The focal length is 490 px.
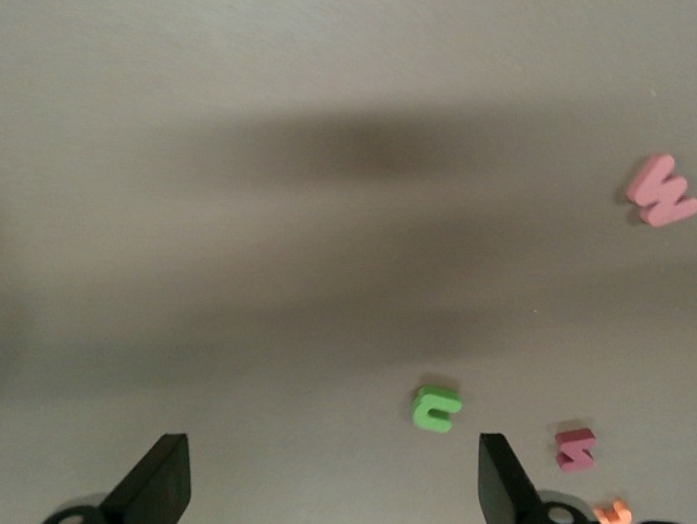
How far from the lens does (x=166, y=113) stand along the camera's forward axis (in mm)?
211

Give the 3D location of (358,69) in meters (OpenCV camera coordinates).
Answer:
(0.004, -0.081, 0.206)

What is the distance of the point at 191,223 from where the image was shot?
230 mm

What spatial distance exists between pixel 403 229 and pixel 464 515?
0.647ft

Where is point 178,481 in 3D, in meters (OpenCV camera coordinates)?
(-0.050, 0.064, 0.144)

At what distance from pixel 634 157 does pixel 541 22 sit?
3.07 inches

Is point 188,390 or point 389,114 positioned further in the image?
point 188,390

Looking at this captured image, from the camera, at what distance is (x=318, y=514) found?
30.3cm

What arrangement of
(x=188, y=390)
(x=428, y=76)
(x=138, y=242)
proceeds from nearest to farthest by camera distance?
1. (x=428, y=76)
2. (x=138, y=242)
3. (x=188, y=390)

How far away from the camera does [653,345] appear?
0.27m

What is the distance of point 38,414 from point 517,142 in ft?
0.92

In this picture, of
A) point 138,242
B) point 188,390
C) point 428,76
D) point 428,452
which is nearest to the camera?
point 428,76

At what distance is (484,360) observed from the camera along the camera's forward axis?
0.26 metres

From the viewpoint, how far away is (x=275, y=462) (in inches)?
11.25

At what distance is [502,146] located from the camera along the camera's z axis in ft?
0.72

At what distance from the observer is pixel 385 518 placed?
30.6 cm

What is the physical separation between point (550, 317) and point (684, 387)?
10.1cm

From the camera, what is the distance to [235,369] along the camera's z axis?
0.855ft

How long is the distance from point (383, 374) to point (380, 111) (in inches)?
5.40

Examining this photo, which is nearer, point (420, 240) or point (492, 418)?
point (420, 240)

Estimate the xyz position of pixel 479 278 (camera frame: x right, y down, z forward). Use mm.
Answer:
(66, 8, 245)

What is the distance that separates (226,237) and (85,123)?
0.248ft

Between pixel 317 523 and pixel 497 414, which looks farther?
pixel 317 523
